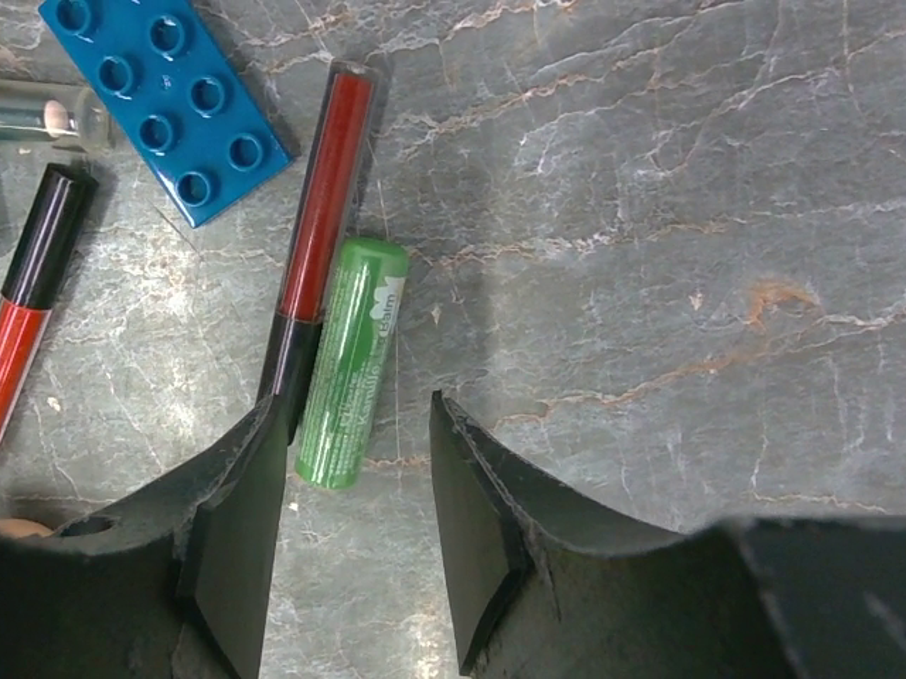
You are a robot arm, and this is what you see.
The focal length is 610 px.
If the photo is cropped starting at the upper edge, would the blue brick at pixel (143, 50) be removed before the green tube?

Yes.

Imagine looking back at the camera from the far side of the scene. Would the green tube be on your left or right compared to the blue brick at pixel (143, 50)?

Left.

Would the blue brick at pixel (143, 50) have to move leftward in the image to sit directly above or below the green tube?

No.

